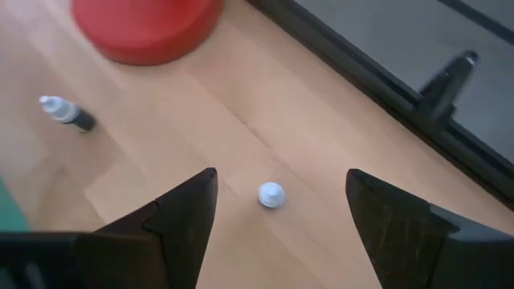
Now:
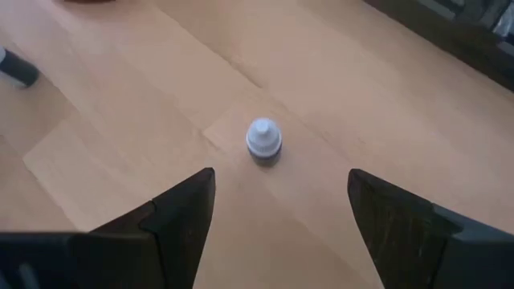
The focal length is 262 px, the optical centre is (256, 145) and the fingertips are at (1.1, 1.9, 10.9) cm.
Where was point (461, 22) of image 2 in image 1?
[417, 114]
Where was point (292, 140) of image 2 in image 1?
[292, 193]
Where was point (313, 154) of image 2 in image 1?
[307, 204]
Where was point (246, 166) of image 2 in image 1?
[256, 210]
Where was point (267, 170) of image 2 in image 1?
[271, 214]
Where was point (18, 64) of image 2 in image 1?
[84, 116]
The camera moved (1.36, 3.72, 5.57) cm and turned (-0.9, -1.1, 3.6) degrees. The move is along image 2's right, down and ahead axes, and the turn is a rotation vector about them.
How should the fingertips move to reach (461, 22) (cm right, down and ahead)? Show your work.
Same point in image 1: (417, 114)
Lens distortion: small
Corrected for the turn = (417, 114) rotated by (0.9, 1.1, -3.6) degrees = (422, 99)
Parallax in y = 99 - 22 = 77 px
Pixels from centre = 99 - 145 = -46 px
Depth = (focal length · move down - pixels from centre · move ahead) / parallax = (262 · 3.72 - (-46) · 5.57) / 77 = (974.64 - (-256.22)) / 77 = 1230.86 / 77 = 16.0 cm
Right of the camera ≈ 12.7 cm
Down from the camera ≈ -7.6 cm
From the fingertips = (right, down, depth) - fingertips = (12.7, -7.6, 16.0) - (1.1, 1.9, 10.9) = (11.6, -9.5, 5.1) cm
Between the fingers? no
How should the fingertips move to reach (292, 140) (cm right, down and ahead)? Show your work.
Same point in image 1: (292, 193)
Lens distortion: small
Corrected for the turn = (292, 193) rotated by (0.9, 1.1, -3.6) degrees = (300, 186)
Parallax in y = 186 - 140 = 46 px
Pixels from centre = 186 - 145 = 41 px
Depth = (focal length · move down - pixels from centre · move ahead) / parallax = (262 · 3.72 - 41 · 5.57) / 46 = (974.64 - 228.37) / 46 = 746.27 / 46 = 16.2 cm
Right of the camera = (x - centre x) · depth / focal length = (292 - 256) · 16.2 / 262 = 2.2 cm
Down from the camera = (y - centre y) · depth / focal length = (140 - 145) · 16.2 / 262 = -0.3 cm
From the fingertips = (right, down, depth) - fingertips = (2.2, -0.3, 16.2) - (1.1, 1.9, 10.9) = (1.1, -2.2, 5.3) cm
Between the fingers? no
